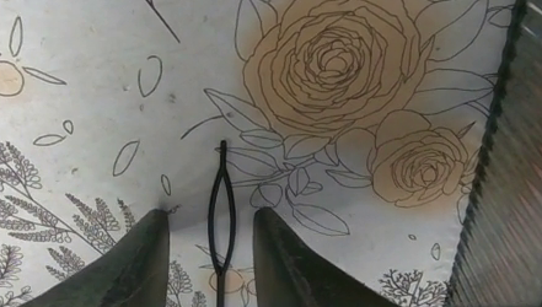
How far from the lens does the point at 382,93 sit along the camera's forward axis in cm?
13.2

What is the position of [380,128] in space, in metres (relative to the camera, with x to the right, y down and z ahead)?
(0.027, -0.006, 0.139)

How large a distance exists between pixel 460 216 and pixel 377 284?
0.113 ft

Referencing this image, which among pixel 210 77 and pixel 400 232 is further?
pixel 400 232

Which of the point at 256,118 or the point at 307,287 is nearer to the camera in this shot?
the point at 307,287

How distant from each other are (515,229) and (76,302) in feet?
0.337

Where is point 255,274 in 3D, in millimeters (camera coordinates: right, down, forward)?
(-3, 21, 95)

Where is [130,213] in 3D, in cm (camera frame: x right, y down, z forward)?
(-3.9, 1.7, 14.5)

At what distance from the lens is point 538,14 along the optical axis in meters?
0.118

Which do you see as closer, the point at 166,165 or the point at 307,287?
the point at 307,287

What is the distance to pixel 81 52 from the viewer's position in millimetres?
115

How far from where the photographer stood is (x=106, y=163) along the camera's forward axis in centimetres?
13.4

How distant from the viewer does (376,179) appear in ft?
0.488

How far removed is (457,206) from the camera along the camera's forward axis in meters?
0.159

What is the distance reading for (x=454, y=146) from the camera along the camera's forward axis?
14.5 centimetres

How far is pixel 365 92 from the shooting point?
0.432 feet

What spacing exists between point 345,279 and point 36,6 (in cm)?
8.3

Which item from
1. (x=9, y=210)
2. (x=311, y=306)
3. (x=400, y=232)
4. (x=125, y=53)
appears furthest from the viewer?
(x=400, y=232)

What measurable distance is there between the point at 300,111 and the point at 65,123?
5.8cm

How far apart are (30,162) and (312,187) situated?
75 millimetres

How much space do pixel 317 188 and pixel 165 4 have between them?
2.57 inches

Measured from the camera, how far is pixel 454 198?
6.17 inches

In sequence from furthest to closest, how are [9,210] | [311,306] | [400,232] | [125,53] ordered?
[400,232] → [9,210] → [125,53] → [311,306]
